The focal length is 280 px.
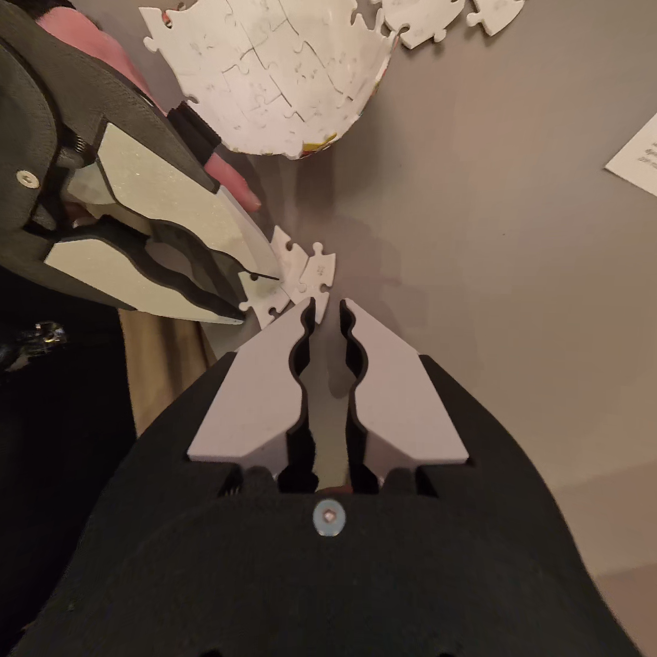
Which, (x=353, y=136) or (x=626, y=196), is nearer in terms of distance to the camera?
(x=626, y=196)

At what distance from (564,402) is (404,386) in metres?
0.092

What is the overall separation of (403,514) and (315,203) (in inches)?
6.32

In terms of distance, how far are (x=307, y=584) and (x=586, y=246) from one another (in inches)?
6.23

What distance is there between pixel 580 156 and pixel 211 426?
0.180 metres

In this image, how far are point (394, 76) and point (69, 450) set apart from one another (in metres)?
0.289

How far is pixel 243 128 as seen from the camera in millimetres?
162

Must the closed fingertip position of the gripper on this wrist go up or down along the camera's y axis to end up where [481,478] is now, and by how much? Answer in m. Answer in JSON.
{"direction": "down", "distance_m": 0.047}

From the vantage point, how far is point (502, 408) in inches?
5.11

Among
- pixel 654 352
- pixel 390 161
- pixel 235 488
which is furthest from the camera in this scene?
pixel 390 161

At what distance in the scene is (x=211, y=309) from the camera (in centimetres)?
15.8

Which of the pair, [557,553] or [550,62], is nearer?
[557,553]

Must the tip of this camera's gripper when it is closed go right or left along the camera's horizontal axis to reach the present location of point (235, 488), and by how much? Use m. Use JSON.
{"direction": "left", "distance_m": 0.021}

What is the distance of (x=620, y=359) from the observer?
0.115 meters

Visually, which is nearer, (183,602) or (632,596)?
(183,602)

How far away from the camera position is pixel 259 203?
0.160m

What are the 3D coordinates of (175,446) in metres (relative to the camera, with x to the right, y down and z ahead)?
(-0.036, 0.028, 0.065)

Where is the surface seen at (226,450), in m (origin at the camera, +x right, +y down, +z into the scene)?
(-0.024, 0.029, 0.065)

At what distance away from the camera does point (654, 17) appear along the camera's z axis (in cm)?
11.4

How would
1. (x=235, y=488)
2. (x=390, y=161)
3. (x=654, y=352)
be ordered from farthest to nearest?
(x=390, y=161) → (x=654, y=352) → (x=235, y=488)

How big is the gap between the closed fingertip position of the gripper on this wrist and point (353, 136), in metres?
0.097

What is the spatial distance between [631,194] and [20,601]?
35.0cm

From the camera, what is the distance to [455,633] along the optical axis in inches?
1.49

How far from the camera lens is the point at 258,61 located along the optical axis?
166 mm

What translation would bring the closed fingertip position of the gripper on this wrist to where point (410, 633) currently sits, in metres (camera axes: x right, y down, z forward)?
(0.011, 0.056, -0.115)

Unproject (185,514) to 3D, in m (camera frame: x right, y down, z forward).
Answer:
(-0.026, 0.034, 0.050)

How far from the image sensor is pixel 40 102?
9.2 centimetres
